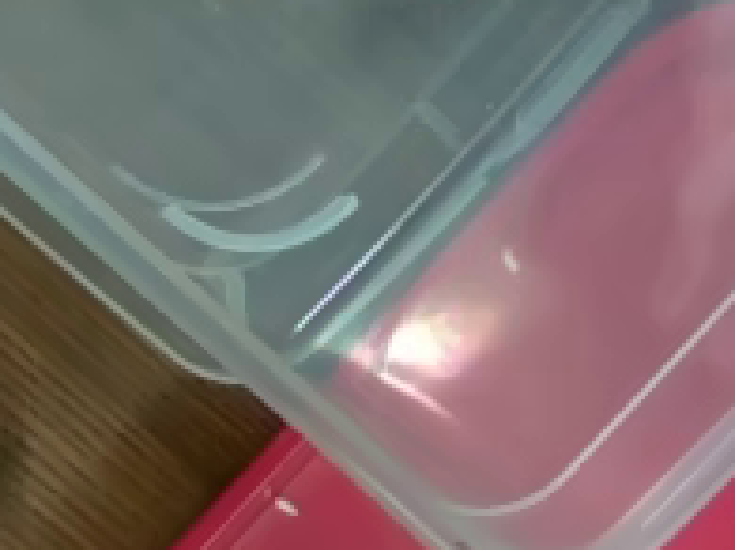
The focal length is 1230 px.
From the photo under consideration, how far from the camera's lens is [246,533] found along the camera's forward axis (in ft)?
0.819

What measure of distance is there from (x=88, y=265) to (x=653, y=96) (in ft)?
0.387

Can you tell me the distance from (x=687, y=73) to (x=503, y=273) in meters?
0.054

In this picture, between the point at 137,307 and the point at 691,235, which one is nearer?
the point at 137,307

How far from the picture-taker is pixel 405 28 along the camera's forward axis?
0.248 metres

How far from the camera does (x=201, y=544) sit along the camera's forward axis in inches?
9.68

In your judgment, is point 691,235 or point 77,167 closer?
point 77,167

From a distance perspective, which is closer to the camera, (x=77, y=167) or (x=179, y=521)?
(x=77, y=167)

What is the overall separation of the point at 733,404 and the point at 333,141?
0.105 metres

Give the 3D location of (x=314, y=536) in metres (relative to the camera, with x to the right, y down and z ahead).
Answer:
(-0.011, 0.054, 0.256)

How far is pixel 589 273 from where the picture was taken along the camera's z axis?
266 millimetres

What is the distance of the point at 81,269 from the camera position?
229mm

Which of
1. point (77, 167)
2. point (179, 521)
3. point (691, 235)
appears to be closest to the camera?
point (77, 167)

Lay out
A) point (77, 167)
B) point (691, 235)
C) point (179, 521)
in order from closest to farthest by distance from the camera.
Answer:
point (77, 167) → point (179, 521) → point (691, 235)

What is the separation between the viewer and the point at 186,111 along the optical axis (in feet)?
0.761

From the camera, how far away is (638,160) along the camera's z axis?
0.878ft

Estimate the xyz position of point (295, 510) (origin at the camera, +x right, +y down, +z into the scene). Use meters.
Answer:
(-0.015, 0.048, 0.254)

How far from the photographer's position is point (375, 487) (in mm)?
146

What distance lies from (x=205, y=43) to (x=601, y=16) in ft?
0.262

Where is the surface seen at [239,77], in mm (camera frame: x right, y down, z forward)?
(-25, -38, 236)

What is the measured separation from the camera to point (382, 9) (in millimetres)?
246

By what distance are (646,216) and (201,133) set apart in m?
0.093
